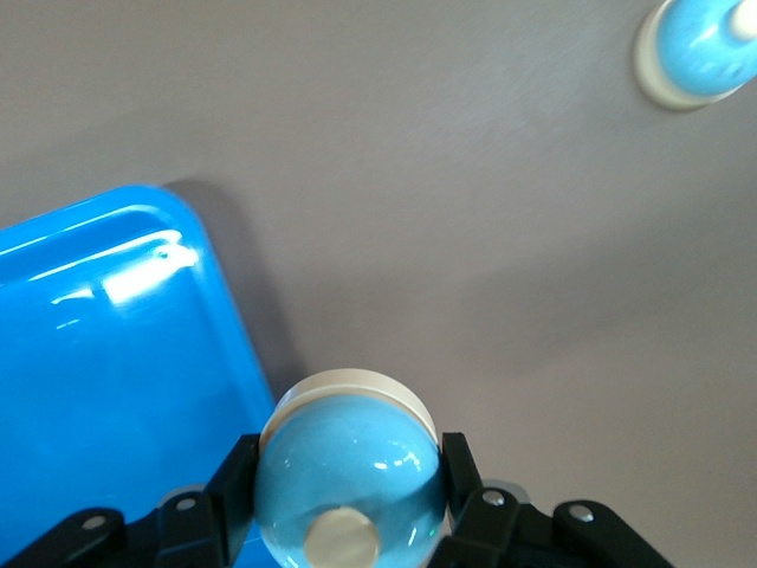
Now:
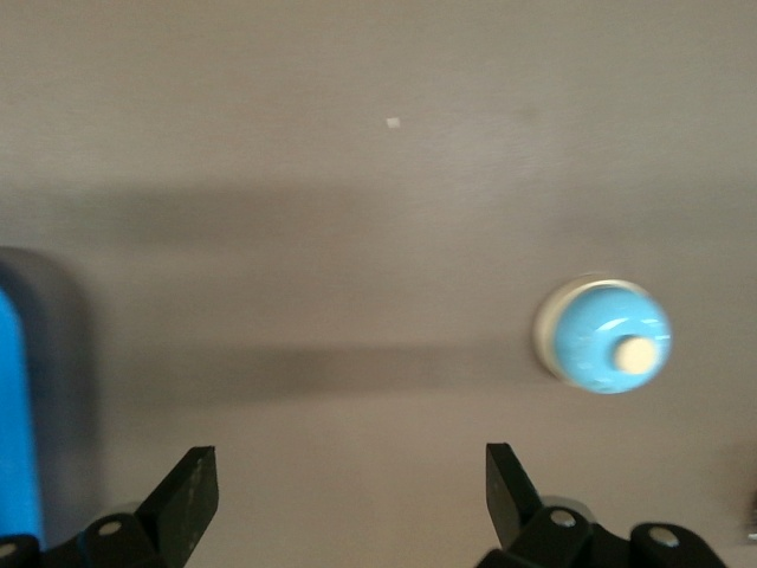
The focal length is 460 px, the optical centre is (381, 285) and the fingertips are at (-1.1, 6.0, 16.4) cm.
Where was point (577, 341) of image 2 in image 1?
[688, 48]
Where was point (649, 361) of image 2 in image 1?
out of view
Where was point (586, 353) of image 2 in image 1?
[703, 51]
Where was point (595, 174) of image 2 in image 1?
out of view
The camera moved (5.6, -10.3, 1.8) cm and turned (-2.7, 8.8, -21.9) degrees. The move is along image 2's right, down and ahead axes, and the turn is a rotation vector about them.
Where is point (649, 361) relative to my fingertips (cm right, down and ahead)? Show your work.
In image 1: out of view, so can't triangulate
Depth ~ 22.4 cm
Right of the camera = (x - centre x) * depth / focal length = (649 - 381) * 22.4 / 460 = 13.1 cm
Down from the camera = (y - centre y) * depth / focal length = (361 - 285) * 22.4 / 460 = 3.7 cm
From the fingertips = (right, down, depth) - fingertips = (13.1, 3.7, 22.4) - (-1.1, 6.0, 16.4) = (14.2, -2.3, 6.0) cm
Would the fingertips close on that exact spot? no
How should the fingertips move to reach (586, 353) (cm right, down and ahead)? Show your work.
In image 1: (703, 51)
Lens distortion: small
Without the rotation = (703, 51) rotated by (2.7, -8.8, 21.9) degrees = (673, 163)
Shift in y = 163 - 353 = -190 px
Pixels from centre = 163 - 285 = -122 px
Depth = (focal length * move down - pixels from centre * move ahead) / shift = (460 * (-10.3) - (-122) * 1.8) / (-190) = (-4738 - (-219.6)) / (-190) = -4518.4 / (-190) = 23.8 cm
Right of the camera = (x - centre x) * depth / focal length = (586 - 381) * 23.8 / 460 = 10.6 cm
Down from the camera = (y - centre y) * depth / focal length = (353 - 285) * 23.8 / 460 = 3.5 cm
From the fingertips = (right, down, depth) - fingertips = (10.6, 3.5, 23.8) - (-1.1, 6.0, 16.4) = (11.7, -2.5, 7.4) cm
Would the fingertips close on that exact spot? no
